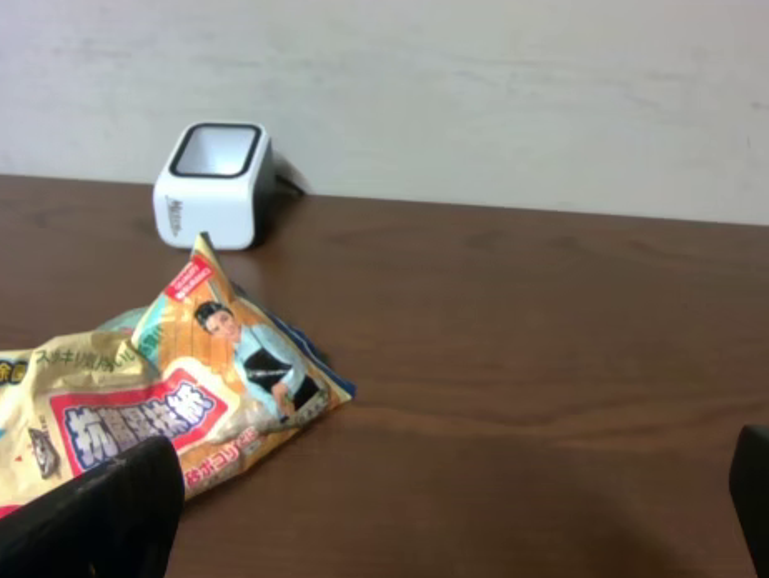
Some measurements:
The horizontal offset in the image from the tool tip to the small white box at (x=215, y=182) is 0.202 m left.
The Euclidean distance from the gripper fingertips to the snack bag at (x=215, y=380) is 0.221 m.
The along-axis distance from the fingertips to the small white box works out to 0.388 m.
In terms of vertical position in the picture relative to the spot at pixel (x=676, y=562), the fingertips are further up.
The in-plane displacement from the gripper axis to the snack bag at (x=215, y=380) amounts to 0.121 m left and 0.090 m down.
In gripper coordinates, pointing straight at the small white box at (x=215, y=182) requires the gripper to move down.
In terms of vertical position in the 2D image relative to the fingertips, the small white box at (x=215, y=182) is further up.
